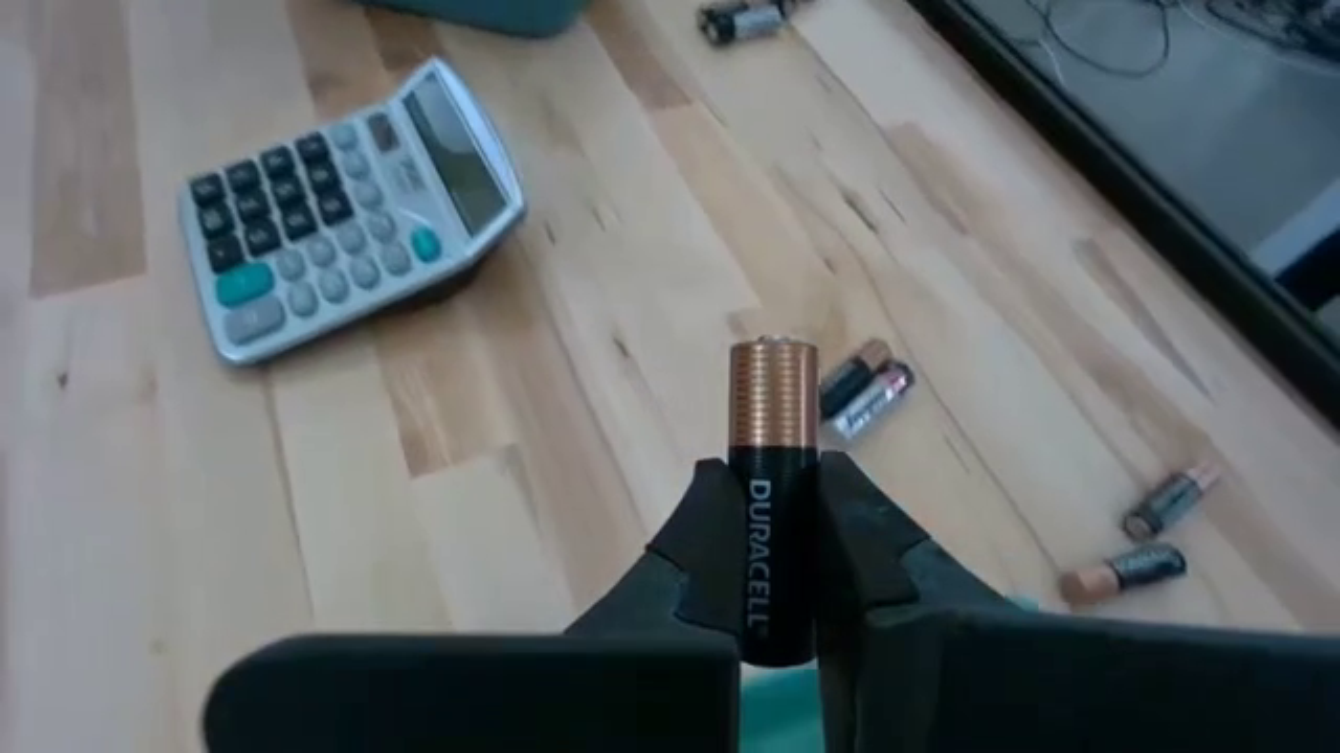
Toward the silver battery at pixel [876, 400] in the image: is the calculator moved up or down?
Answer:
Down
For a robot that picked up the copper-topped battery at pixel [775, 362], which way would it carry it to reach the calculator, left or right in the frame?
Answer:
Left
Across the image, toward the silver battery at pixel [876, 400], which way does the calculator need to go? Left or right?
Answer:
Right
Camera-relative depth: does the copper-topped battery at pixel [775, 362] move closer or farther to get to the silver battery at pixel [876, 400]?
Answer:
Farther
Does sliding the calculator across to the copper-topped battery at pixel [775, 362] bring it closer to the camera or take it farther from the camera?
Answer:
Closer
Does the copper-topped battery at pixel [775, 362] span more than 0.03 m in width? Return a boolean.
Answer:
False
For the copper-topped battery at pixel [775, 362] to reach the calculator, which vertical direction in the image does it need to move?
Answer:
Up
